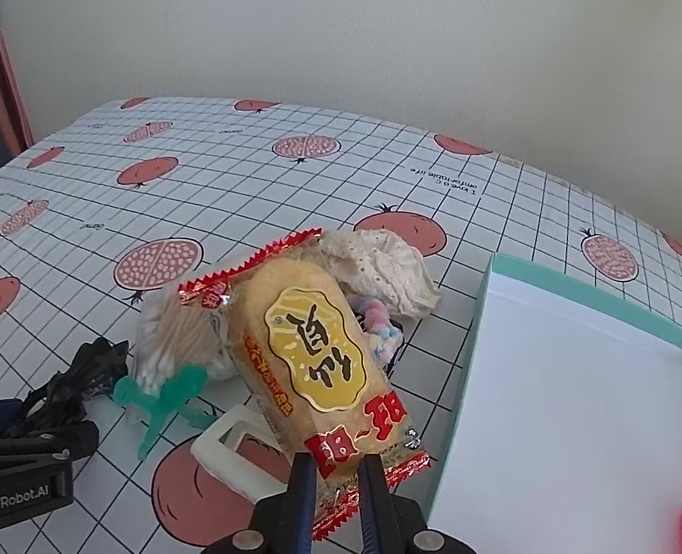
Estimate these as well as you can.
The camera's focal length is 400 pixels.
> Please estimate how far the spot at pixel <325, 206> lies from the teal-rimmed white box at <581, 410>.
24.2 cm.
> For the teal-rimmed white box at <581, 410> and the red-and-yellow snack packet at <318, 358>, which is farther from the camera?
The teal-rimmed white box.
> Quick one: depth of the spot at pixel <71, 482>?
10.5 cm.
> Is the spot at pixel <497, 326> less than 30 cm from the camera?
Yes.
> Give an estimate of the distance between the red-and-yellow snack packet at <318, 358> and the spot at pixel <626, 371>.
21.5 cm.
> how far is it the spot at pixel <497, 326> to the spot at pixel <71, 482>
23.5 cm.
